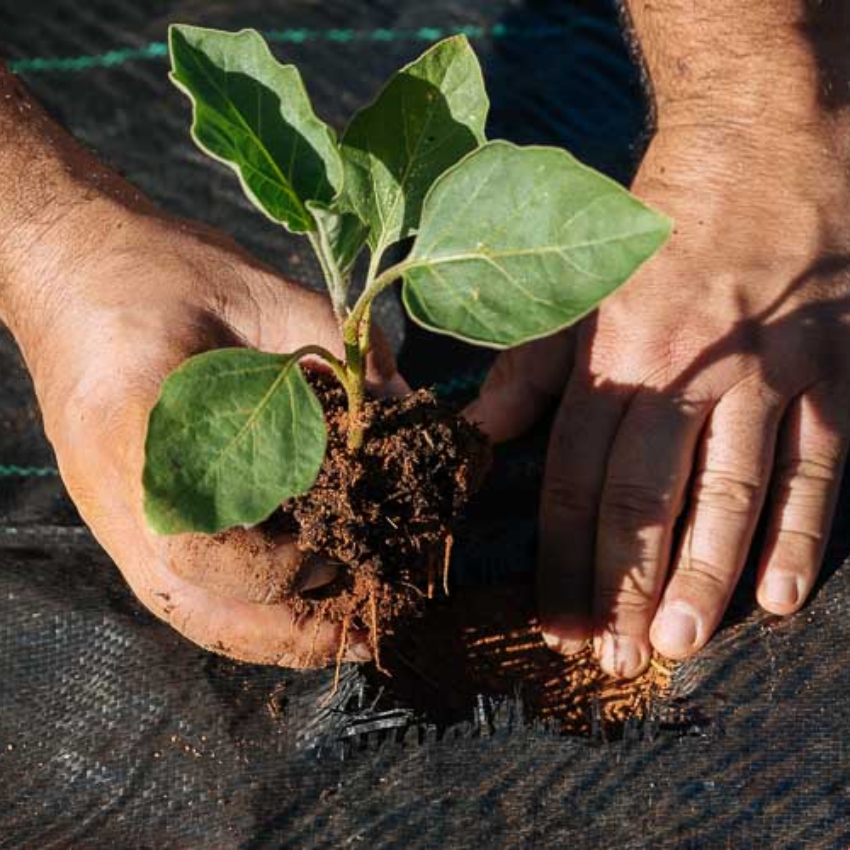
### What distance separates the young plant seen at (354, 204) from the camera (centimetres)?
52.3

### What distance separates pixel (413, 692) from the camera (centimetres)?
63.3

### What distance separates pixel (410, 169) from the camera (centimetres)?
52.0

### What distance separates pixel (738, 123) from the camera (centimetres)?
70.7

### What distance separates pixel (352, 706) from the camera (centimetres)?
61.7

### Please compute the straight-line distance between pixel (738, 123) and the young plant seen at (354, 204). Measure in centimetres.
24.6

